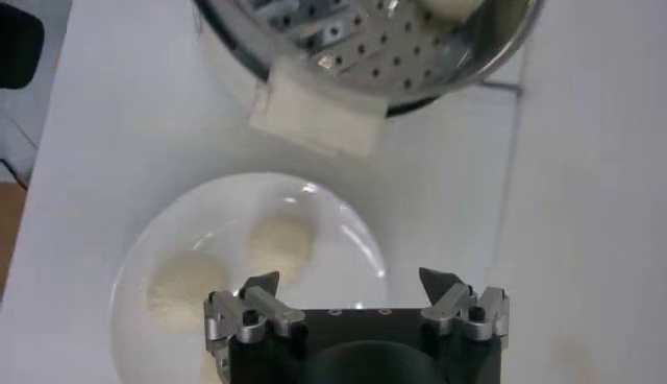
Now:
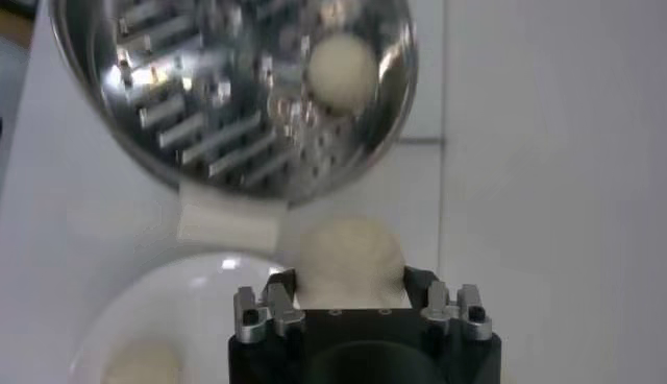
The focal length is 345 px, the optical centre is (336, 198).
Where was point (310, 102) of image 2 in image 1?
[411, 1]
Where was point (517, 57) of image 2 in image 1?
[614, 7]
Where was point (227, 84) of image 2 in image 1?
out of view
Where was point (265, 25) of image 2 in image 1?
out of view
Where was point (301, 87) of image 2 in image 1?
out of view
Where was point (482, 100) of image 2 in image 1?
[568, 51]
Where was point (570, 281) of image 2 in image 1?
[632, 262]
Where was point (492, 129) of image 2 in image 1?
[574, 86]
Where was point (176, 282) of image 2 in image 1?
[229, 198]
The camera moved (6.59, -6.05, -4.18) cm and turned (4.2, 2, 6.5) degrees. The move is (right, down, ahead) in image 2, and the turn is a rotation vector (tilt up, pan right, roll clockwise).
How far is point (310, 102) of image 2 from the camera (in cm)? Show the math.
Match in image 1: (411, 1)
Lens distortion: small
Corrected for the turn = (411, 1) rotated by (-4.2, -2, -6.5) degrees = (376, 28)
Disparity in y = 28 − 102 = -74 px
Pixels from centre = 28 − 198 = -170 px
Depth = (focal length × move down − pixels from centre × move ahead) ÷ disparity = (345 × (-6.05) − (-170) × (-4.18)) ÷ (-74) = (-2087.25 − 710.6) ÷ (-74) = -2797.85 ÷ (-74) = 37.8 cm
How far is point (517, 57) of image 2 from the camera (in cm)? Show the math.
Match in image 1: (614, 7)
Lens distortion: small
Corrected for the turn = (614, 7) rotated by (-4.2, -2, -6.5) degrees = (564, 16)
Disparity in x = 564 − 517 = 47 px
Pixels from centre = 564 − 336 = 228 px
Depth = (focal length × move right − pixels from centre × move ahead) ÷ disparity = (345 × 6.59 − 228 × (-4.18)) ÷ 47 = (2273.55 − (-953.04)) ÷ 47 = 3226.59 ÷ 47 = 68.7 cm
